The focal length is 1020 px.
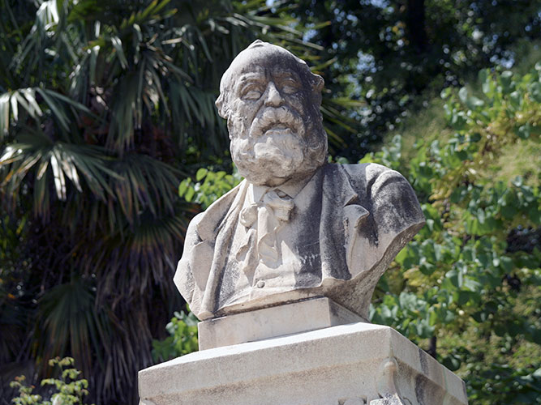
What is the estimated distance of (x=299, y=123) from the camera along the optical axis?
395cm

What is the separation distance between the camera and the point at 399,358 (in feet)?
11.5

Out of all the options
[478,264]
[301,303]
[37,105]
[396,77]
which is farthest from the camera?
[396,77]

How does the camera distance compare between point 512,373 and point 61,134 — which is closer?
point 512,373

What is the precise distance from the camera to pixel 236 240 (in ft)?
13.3

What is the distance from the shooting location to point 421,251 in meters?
6.50

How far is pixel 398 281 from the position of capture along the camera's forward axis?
7141mm

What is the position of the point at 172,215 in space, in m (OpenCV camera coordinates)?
(-0.84, 0.11, 8.78)

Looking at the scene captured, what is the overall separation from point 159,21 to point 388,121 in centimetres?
376

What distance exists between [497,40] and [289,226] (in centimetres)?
940

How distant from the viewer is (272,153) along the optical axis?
12.7ft

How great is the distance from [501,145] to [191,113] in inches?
142

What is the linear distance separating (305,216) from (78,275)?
541 centimetres

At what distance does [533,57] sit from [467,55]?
2.75 metres

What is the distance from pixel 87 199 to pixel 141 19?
66.1 inches

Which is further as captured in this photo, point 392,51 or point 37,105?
point 392,51

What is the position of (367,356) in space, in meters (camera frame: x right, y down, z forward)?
(0.33, 0.52, 3.44)

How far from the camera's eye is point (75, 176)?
8.05 metres

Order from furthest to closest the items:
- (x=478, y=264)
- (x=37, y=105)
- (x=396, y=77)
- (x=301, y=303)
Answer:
(x=396, y=77), (x=37, y=105), (x=478, y=264), (x=301, y=303)

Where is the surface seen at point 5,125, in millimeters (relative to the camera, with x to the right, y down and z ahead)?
(-2195, -641, 8450)

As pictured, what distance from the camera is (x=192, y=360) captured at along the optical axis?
3.68 m

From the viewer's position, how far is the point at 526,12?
11906 millimetres

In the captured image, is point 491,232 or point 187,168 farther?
point 187,168
